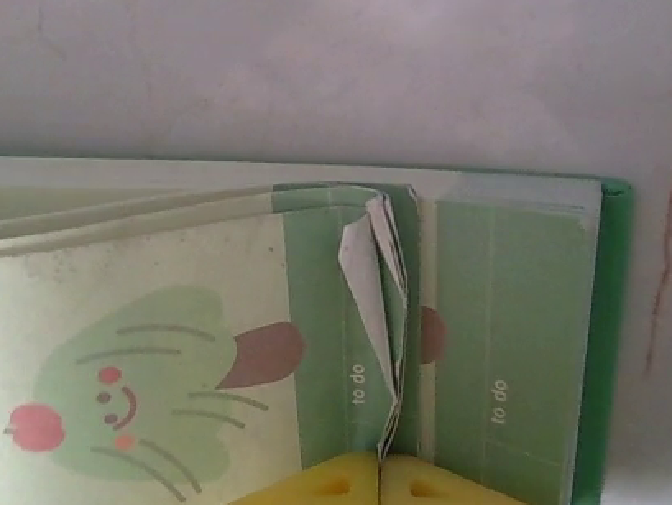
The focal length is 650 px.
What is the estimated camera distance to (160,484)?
0.328 ft

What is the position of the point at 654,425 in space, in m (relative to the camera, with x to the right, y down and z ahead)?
(0.043, 0.023, 0.083)

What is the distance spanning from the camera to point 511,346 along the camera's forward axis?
0.266 ft

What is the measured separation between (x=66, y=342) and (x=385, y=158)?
5.3 cm

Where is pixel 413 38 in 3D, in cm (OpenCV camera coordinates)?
(1.0, -2.7, 8.1)

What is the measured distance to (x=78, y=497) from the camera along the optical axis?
105mm

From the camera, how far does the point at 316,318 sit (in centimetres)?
8.9

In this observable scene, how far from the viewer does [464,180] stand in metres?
0.081

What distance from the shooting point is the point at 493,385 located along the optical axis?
0.084m

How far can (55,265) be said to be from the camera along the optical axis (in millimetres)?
93

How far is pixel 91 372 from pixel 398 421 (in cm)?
4.6

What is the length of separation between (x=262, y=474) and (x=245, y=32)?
64 mm

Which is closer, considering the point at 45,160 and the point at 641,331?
the point at 641,331

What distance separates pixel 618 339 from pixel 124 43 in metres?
0.084

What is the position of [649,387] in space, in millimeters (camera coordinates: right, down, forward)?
(41, 18, 82)

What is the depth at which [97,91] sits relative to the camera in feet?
0.353

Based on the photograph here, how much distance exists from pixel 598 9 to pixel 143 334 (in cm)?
7.2

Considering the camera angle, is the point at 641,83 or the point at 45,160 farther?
the point at 45,160

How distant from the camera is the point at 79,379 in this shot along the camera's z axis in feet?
0.321
